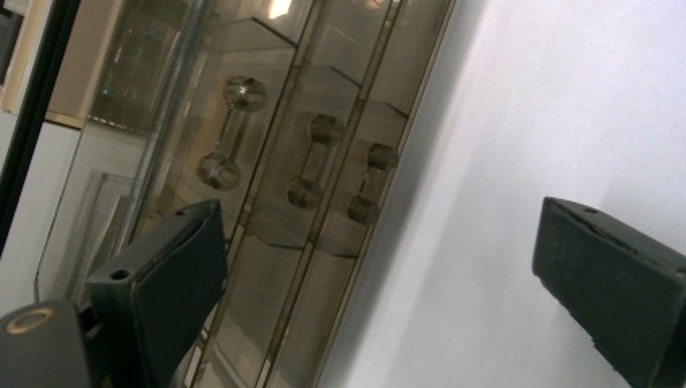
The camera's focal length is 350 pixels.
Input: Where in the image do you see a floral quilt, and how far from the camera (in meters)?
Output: There isn't a floral quilt in this view.
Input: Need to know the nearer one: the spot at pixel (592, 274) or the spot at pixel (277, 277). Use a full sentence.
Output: Out of the spot at pixel (592, 274) and the spot at pixel (277, 277), closest to the camera is the spot at pixel (592, 274).
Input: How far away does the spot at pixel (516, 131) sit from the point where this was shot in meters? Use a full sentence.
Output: From where the picture was taken, the spot at pixel (516, 131) is about 0.134 metres away.
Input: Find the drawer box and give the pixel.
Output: (267, 185)
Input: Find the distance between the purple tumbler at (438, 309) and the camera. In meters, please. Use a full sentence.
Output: I don't see the purple tumbler anywhere in the frame.
